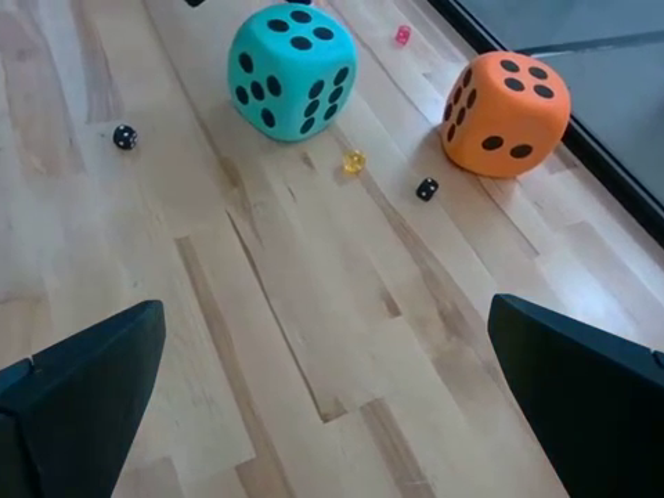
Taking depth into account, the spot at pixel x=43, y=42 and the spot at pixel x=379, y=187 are 33.4 centimeters apart.
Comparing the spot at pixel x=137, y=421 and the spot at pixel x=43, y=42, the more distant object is the spot at pixel x=43, y=42.
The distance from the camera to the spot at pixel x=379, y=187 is 39.0 centimeters.
